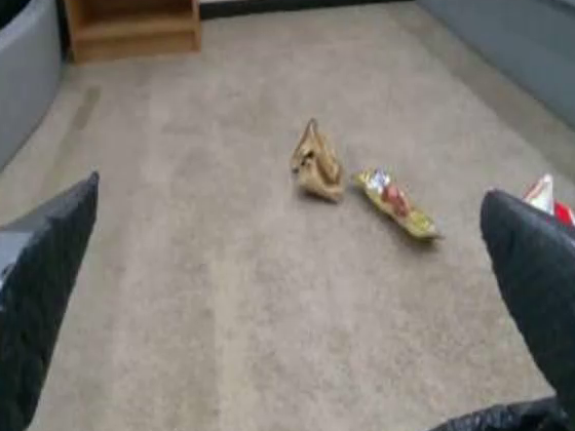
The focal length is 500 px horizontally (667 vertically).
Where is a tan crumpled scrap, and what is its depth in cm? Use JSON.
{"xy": [316, 162], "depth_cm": 93.7}
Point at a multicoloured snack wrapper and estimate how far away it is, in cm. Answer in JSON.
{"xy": [397, 204], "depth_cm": 86.2}
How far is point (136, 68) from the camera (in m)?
1.524
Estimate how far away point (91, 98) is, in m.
1.356
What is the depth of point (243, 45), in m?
1.617
